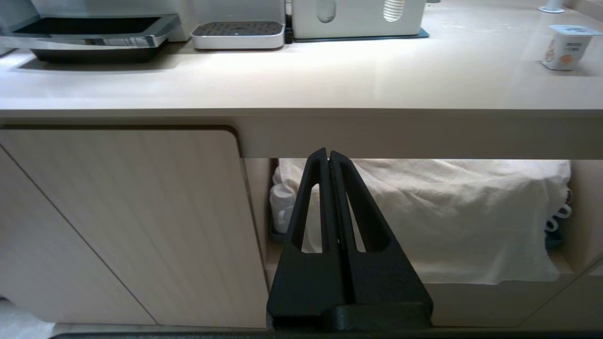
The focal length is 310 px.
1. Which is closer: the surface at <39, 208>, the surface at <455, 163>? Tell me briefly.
It's the surface at <39, 208>.
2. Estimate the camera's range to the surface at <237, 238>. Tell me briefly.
68.3 centimeters from the camera.
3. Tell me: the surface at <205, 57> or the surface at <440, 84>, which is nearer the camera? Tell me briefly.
The surface at <440, 84>, by the look of it.
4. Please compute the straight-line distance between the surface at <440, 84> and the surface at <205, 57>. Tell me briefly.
roughly 44.0 centimeters
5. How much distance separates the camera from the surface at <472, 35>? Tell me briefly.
Somewhere near 67.3 centimeters.
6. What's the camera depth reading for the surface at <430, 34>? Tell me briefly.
Its depth is about 68.3 centimeters.
